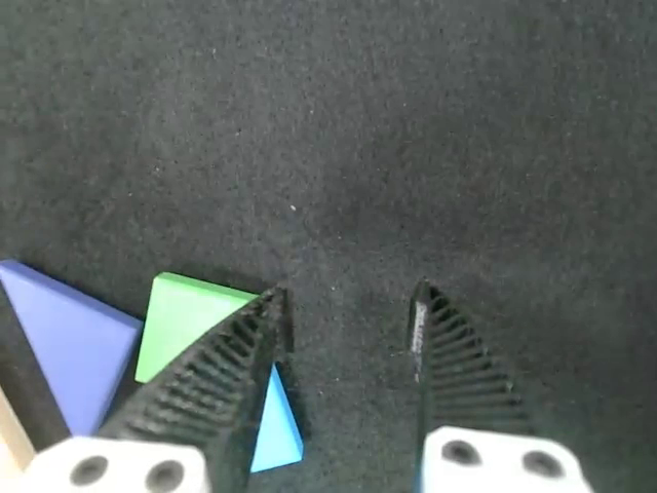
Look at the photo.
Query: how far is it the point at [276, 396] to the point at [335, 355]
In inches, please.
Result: 0.9in
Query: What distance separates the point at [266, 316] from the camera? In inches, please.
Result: 4.5in
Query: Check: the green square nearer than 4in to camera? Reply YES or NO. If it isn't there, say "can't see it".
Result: NO
